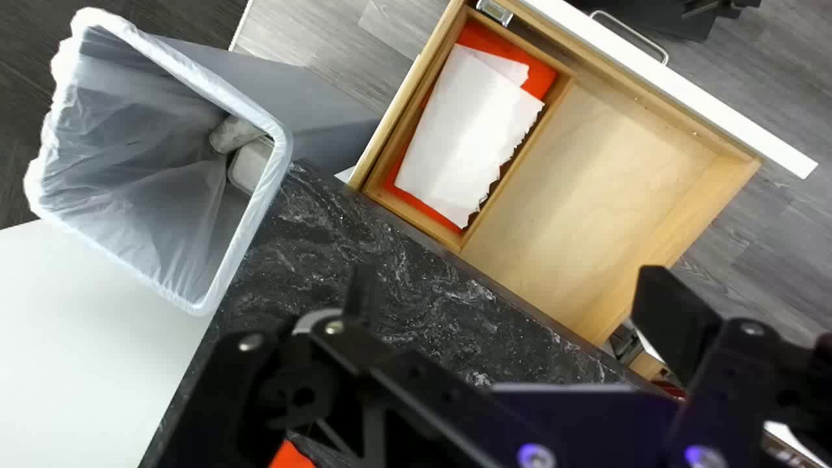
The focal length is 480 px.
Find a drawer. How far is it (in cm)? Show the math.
Pixel: (625, 173)
Opposite edges: (407, 77), (682, 252)
Size in the image = sqrt((682 - 407)^2 + (252 - 77)^2) = 326 px
Real size ≈ 38.2 cm
Depth = focal length * real size / size in the image = 480 * 38.2 / 326 = 56.2 cm
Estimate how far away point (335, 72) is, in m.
1.399
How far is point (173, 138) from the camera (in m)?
1.012
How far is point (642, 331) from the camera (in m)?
0.157
